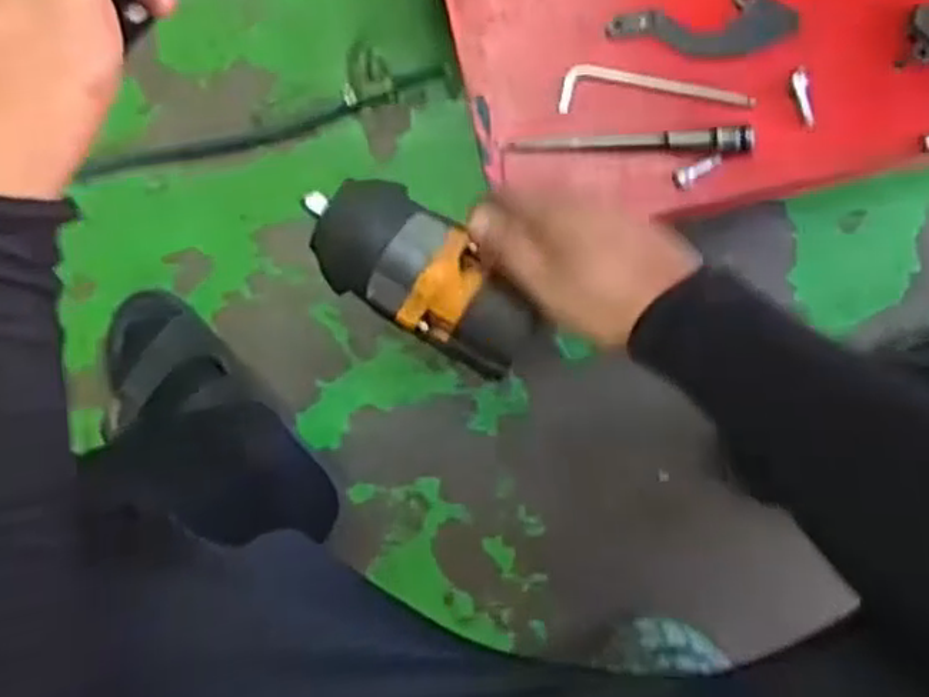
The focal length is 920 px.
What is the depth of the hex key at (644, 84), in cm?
67.4
